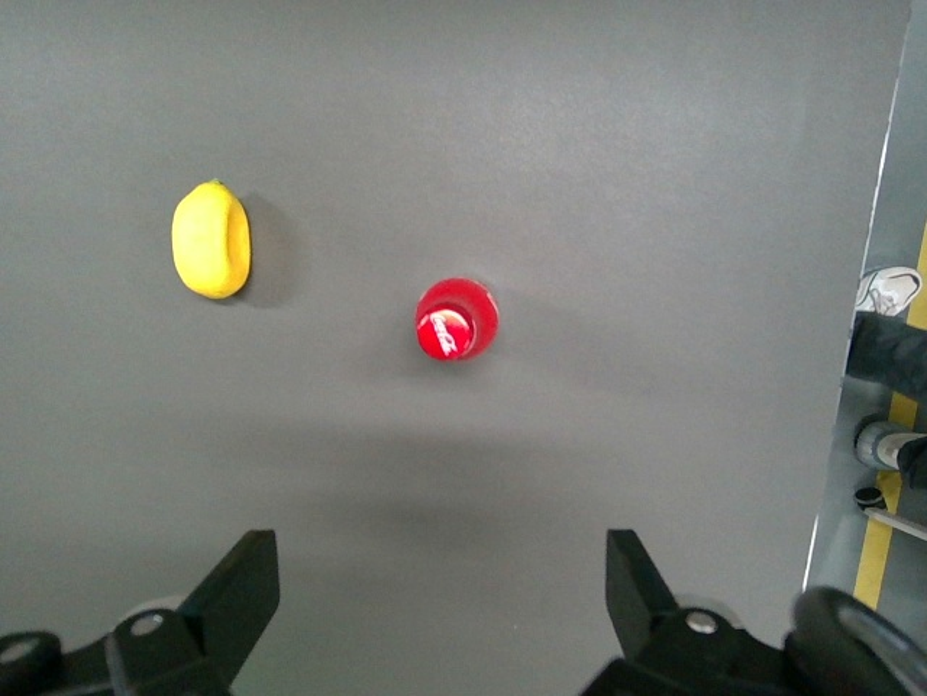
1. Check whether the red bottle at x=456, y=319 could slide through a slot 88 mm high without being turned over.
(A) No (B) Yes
(A)
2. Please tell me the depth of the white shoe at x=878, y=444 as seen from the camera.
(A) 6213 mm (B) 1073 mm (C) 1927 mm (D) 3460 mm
(B)
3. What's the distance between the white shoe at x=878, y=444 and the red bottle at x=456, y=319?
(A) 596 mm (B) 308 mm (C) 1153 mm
(C)
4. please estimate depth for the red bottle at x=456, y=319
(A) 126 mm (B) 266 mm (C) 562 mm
(B)
